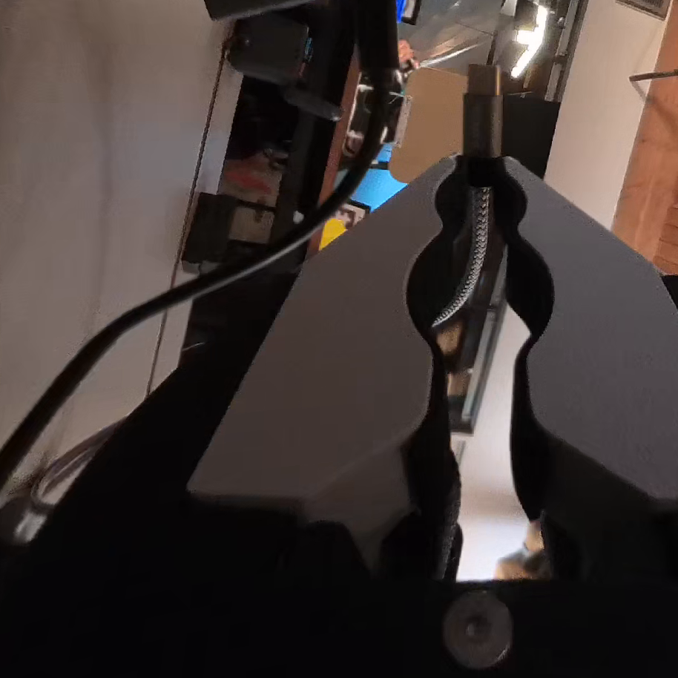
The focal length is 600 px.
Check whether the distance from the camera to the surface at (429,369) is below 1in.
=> No
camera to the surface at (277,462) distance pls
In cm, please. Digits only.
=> 7.6
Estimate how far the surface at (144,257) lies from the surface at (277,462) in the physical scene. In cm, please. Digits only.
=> 27.3
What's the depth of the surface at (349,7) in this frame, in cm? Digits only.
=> 152.8
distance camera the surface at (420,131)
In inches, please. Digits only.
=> 64.1
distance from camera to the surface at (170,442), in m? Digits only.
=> 0.081
